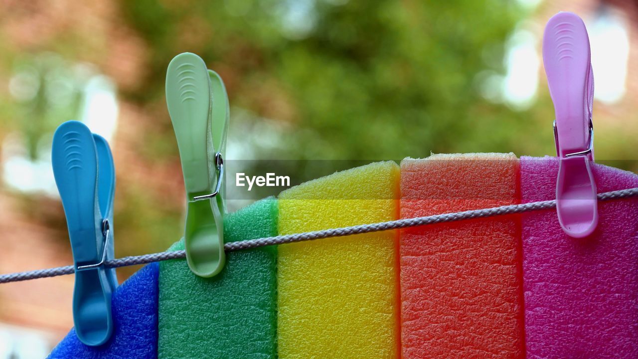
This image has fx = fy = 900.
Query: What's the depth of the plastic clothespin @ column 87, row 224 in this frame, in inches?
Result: About 12.2 in.
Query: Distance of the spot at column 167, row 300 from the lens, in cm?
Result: About 30.9 cm.
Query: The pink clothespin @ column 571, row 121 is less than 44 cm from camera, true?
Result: Yes.
